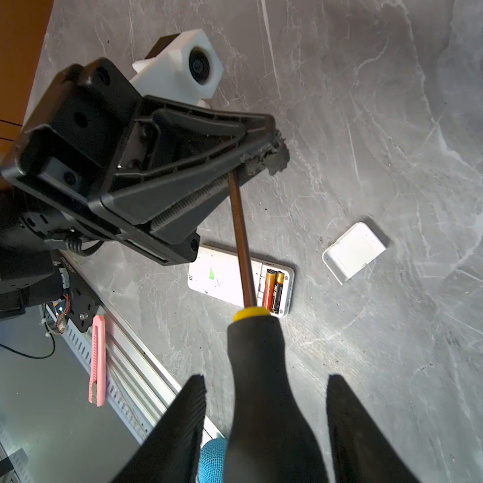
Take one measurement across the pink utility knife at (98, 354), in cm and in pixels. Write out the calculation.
Actual size ~ 14.2 cm
Edge pixels: (97, 406), (100, 314)
Size in the image = sqrt((100 - 97)**2 + (406 - 314)**2) = 92 px
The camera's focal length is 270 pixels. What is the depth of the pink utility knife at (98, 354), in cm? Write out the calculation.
Distance from the camera = focal length * actual size / size in the image = 270 * 14.2 / 92 = 41.7 cm
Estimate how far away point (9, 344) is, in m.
0.597
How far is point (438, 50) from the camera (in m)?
0.245
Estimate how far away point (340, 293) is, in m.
0.289
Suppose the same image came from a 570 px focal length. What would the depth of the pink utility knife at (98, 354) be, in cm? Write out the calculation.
Distance from the camera = focal length * actual size / size in the image = 570 * 14.2 / 92 = 88.0 cm
